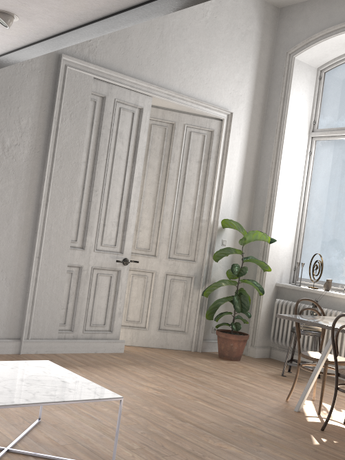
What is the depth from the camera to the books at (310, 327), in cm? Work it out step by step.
Opposite edges: (299, 326), (321, 329)
Real size across the view ≈ 23.9 cm
Apparent size = √((321 - 299)² + (329 - 326)²) = 22 px
Focal length ≈ 610 px
Distance = focal length · real size / apparent size = 610 · 23.9 / 22 = 662.7 cm
